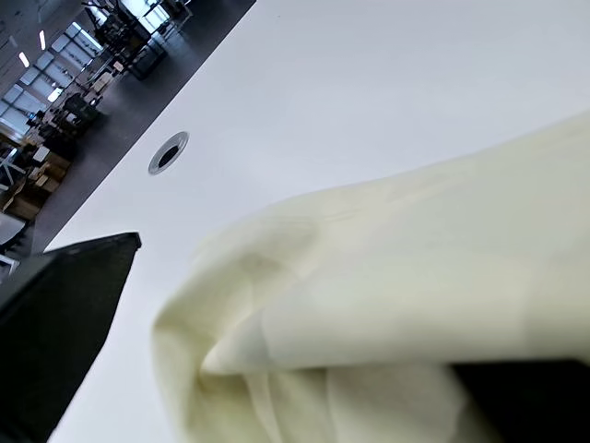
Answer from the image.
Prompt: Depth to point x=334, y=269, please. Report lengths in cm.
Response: 11.4 cm

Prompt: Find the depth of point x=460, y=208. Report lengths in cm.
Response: 10.2 cm

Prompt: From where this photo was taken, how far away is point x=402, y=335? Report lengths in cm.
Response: 8.4 cm

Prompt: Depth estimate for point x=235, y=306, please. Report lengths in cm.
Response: 13.7 cm

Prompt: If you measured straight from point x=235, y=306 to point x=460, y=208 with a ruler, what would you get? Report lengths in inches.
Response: 4.2 in

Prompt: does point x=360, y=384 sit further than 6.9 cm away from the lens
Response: Yep

